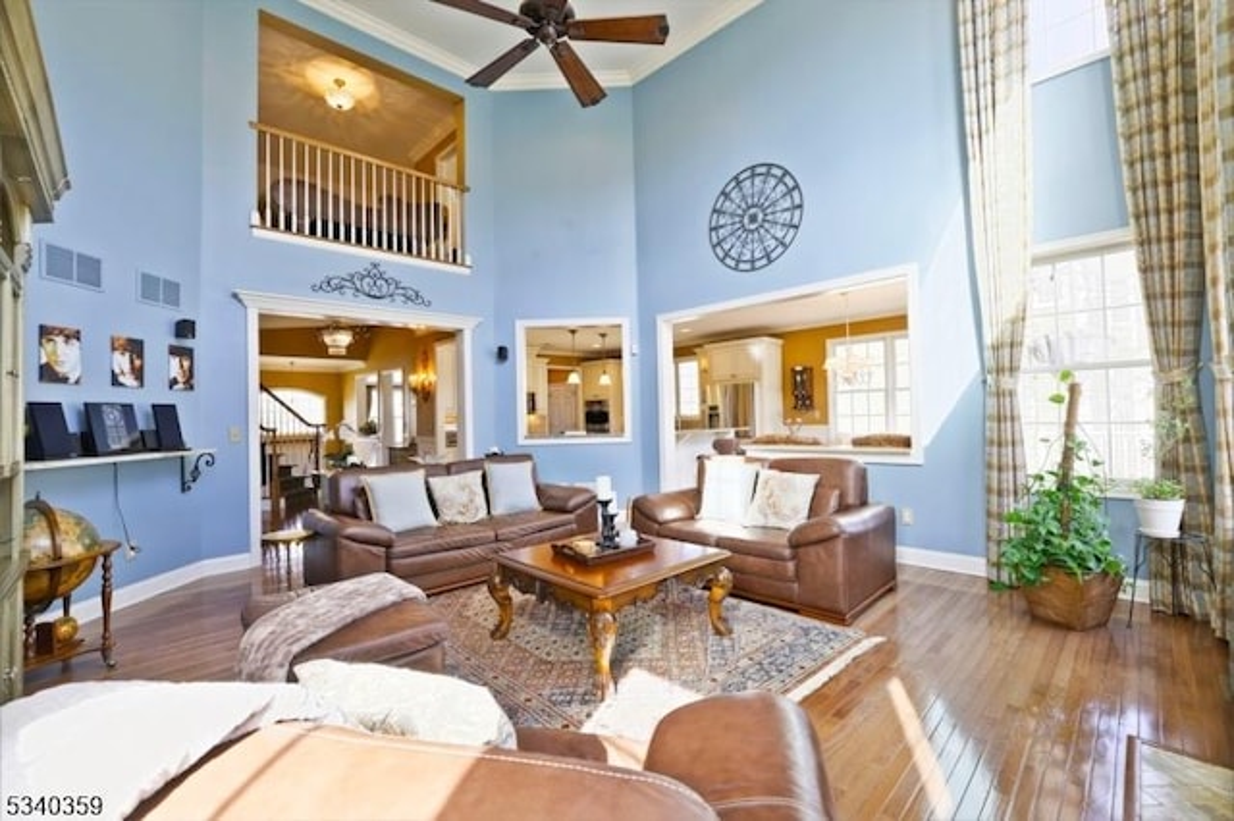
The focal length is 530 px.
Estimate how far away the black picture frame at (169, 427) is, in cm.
380.5
